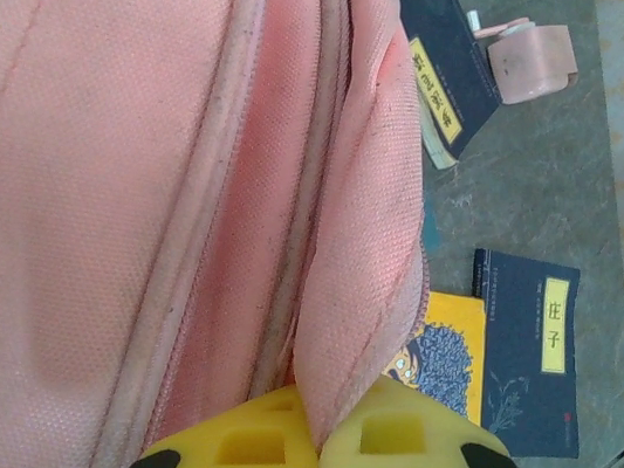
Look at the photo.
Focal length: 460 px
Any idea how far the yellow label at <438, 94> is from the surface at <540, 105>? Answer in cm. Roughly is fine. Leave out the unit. 20
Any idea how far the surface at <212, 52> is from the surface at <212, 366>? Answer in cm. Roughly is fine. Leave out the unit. 7
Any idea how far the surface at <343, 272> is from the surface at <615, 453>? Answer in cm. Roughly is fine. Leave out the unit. 70
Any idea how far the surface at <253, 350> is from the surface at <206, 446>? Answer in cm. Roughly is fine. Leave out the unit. 3
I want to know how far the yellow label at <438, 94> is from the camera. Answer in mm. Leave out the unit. 399
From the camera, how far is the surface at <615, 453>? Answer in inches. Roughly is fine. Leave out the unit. 23
